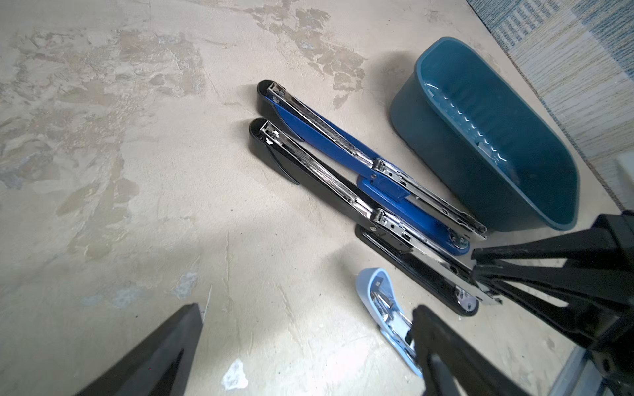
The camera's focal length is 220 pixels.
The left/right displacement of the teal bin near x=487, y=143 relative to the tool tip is 11.7 inches to the right.
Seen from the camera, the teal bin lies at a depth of 13.9 inches.
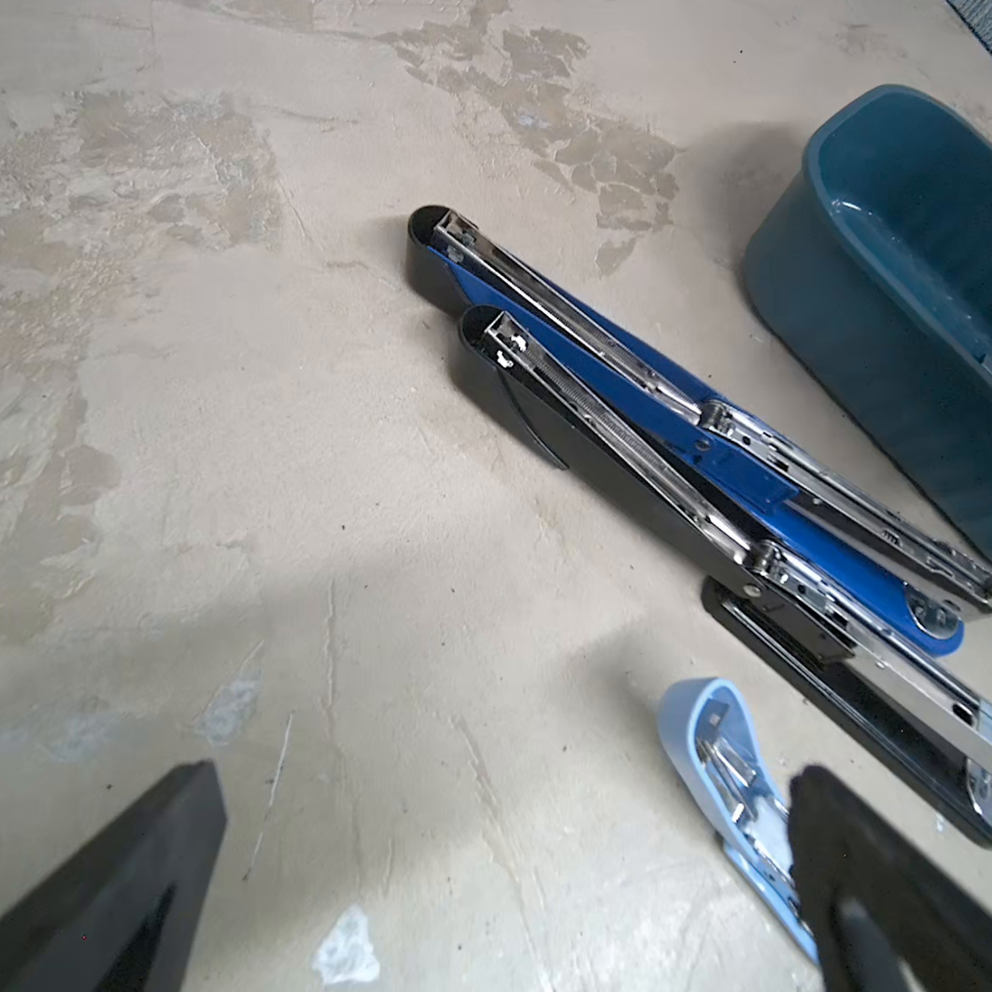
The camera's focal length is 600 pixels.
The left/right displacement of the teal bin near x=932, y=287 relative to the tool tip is 10.7 inches to the right.
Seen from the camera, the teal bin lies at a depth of 14.5 inches.
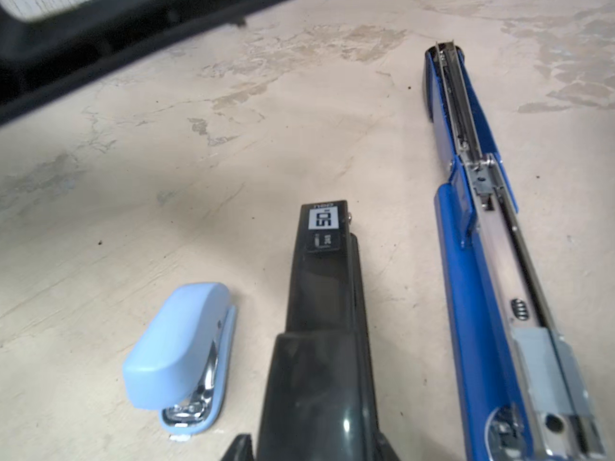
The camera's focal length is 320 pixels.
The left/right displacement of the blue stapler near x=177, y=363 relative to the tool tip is 1.9 inches to the left.
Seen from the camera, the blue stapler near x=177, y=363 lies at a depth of 4.6 inches.
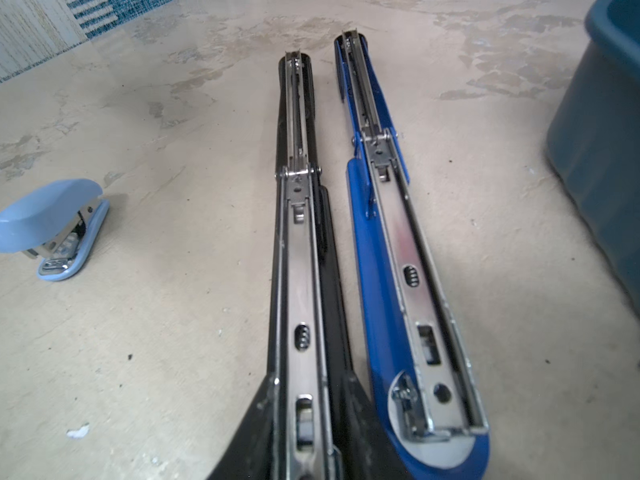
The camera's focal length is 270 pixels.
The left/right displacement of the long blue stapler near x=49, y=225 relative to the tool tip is 5.6 inches to the left.
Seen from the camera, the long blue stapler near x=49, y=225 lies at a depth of 5.9 inches.
